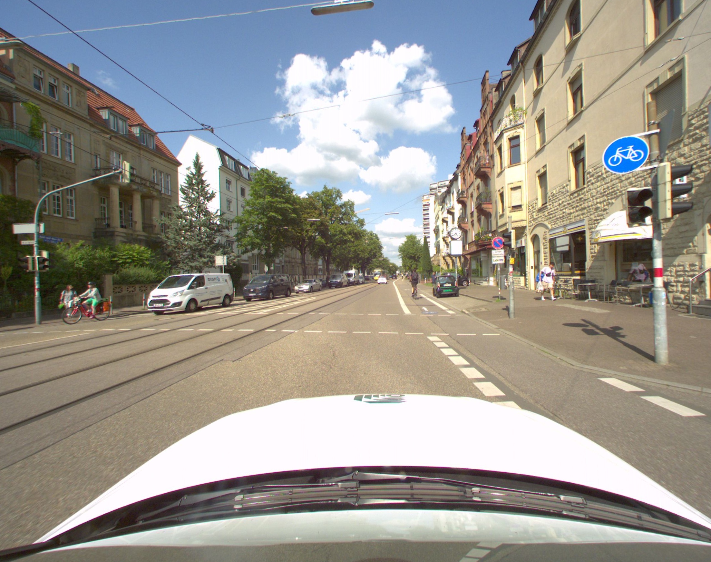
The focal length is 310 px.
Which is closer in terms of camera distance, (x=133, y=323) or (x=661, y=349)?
(x=661, y=349)

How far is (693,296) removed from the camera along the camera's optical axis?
8428mm

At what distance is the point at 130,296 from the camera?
832 inches

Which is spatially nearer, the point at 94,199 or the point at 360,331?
the point at 360,331

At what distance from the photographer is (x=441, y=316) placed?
11.4m

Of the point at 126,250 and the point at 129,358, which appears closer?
the point at 129,358

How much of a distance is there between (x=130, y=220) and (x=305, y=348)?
29.9m

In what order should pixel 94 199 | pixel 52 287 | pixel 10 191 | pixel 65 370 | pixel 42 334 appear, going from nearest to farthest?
pixel 65 370 → pixel 42 334 → pixel 52 287 → pixel 10 191 → pixel 94 199

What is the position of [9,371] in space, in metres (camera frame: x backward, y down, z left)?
(-5.85, 1.54, 5.96)

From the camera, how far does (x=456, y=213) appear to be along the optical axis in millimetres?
47403

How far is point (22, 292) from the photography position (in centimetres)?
1764

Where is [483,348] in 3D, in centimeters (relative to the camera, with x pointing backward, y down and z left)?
(-616, 133, -261)

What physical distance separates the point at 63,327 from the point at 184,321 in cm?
486

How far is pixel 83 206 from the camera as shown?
967 inches

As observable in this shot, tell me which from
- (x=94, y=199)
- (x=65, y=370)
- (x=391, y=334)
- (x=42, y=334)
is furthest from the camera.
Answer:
(x=94, y=199)

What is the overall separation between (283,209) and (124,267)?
14.0 metres

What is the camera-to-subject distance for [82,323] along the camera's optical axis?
13992mm

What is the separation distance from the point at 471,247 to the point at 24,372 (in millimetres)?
38905

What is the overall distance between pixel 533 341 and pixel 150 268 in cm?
2527

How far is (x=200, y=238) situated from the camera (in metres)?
27.4

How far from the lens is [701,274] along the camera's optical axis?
8.14m

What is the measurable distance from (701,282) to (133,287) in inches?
1084

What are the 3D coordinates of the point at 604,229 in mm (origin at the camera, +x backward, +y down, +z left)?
(-10771, -1867, -9106)
